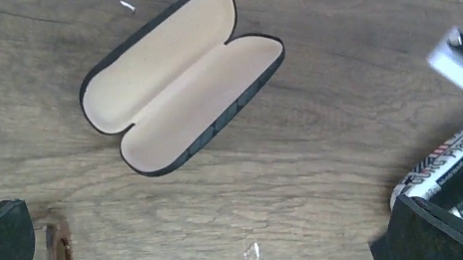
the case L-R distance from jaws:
33 mm to the left.
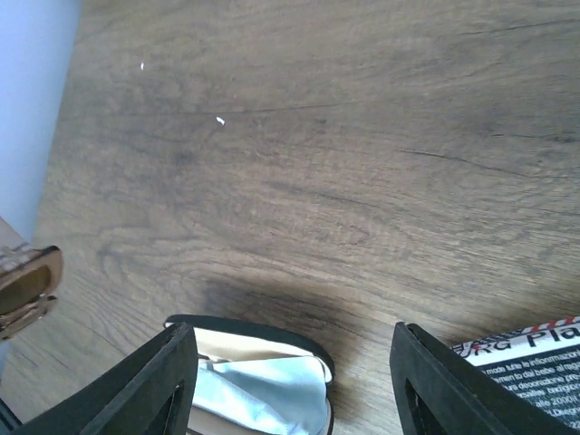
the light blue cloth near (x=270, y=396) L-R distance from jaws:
17 mm to the left.
